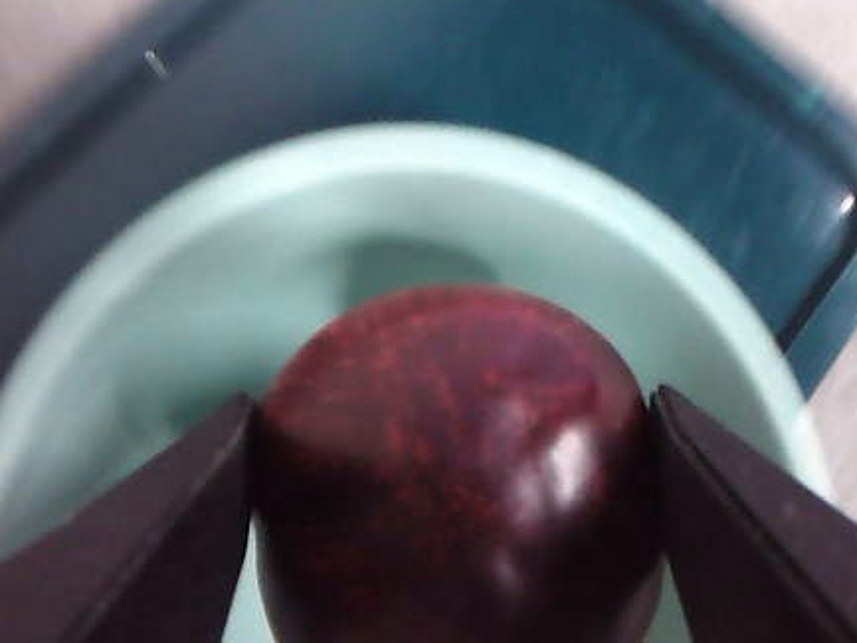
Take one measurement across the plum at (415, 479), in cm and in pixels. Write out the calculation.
Physical size ~ 4.8 cm
Endpoints: (254, 479), (654, 479)
Size in the image = 654 - 254 = 400 px
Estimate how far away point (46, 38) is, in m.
0.200
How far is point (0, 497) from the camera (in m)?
0.122
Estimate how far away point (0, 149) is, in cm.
18.8
